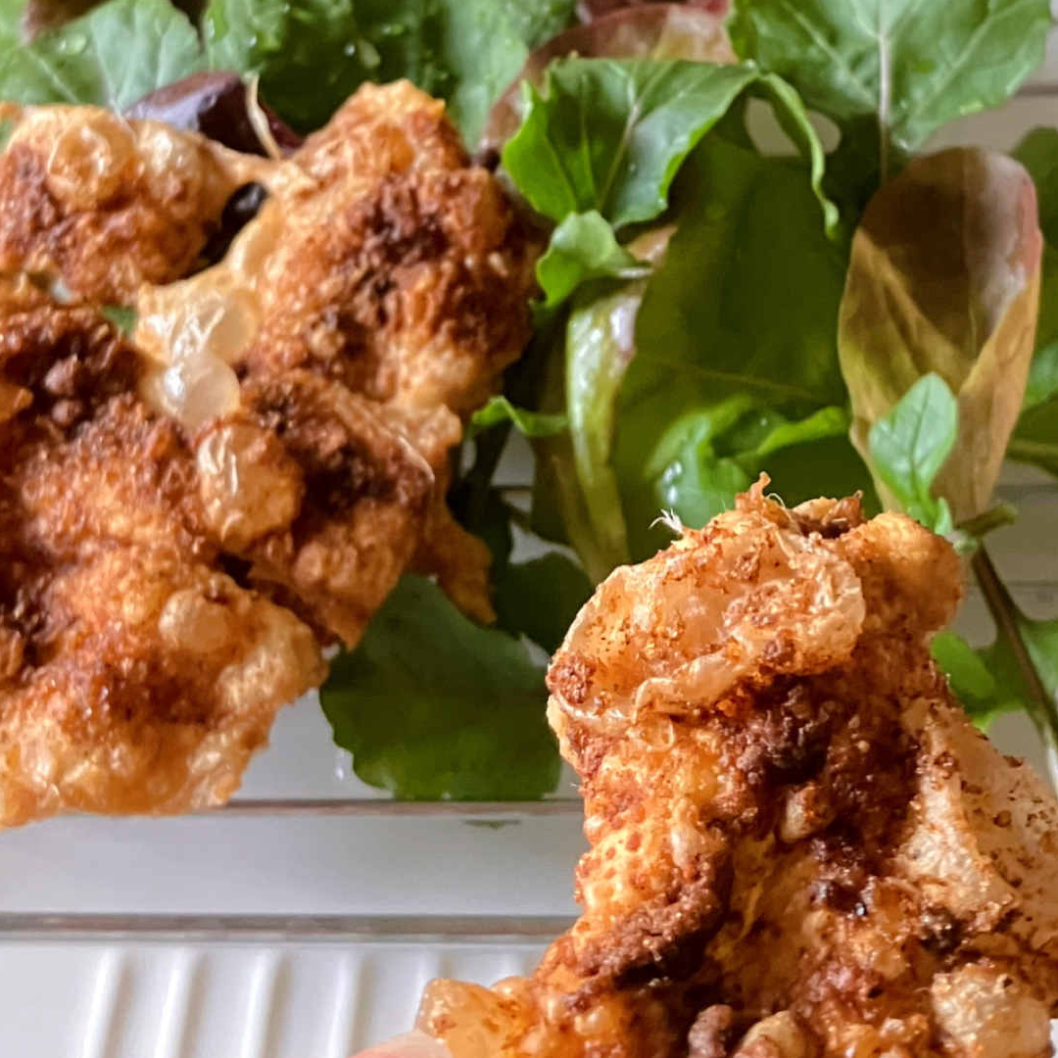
Please tell me the depth of the crispy fried chicken skin piece seen at column 100, row 446 as seen from the camera. Use millimeters. Digits only. Answer: 235
Let's figure out how wide the red-tinged lettuce leaf seen at column 944, row 309 is. Use millimeters. Digits only. Answer: 21
